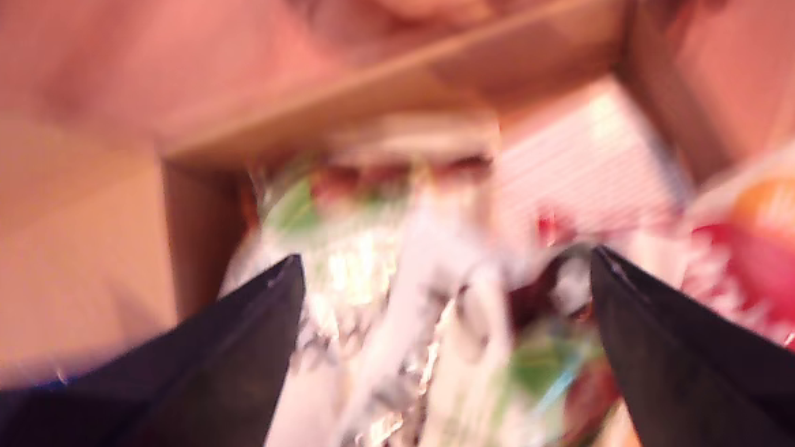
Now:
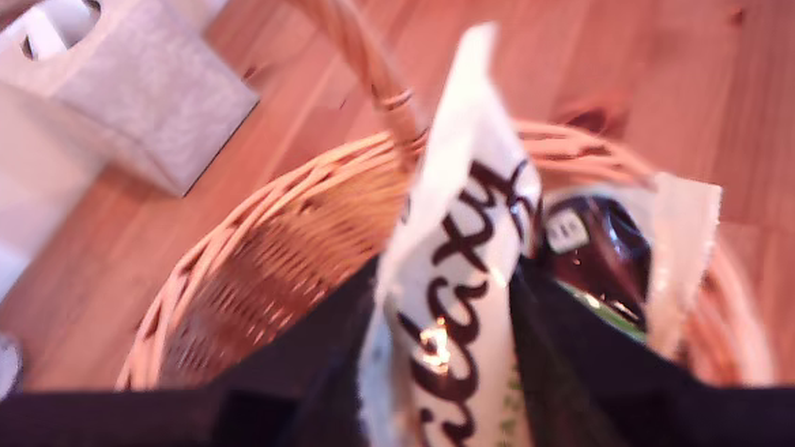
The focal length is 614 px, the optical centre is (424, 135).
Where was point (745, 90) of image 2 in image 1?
out of view
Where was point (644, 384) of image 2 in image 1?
on the gripper
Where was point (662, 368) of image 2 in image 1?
on the gripper
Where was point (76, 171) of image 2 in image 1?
out of view
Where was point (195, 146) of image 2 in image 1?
out of view
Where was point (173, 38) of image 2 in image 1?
out of view
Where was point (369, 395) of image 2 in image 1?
moved
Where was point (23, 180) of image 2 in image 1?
out of view
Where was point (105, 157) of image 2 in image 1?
out of view
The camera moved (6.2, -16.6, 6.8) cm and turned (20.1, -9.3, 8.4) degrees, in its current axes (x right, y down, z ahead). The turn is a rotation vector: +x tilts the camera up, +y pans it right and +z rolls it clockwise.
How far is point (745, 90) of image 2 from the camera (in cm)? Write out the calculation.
Same point in image 1: out of view, so can't triangulate
Depth ≈ 32.9 cm
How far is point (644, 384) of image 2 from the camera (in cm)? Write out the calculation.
Same point in image 1: it moves with the camera, so can't triangulate
Depth ≈ 7.9 cm
